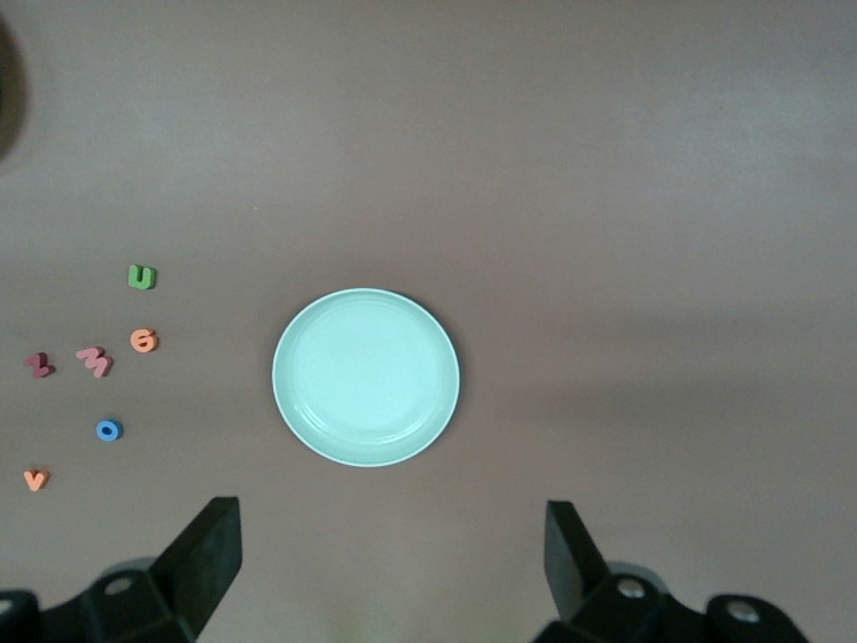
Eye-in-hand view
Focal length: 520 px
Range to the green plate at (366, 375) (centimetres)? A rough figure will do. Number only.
57
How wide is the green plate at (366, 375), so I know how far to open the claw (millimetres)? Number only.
199
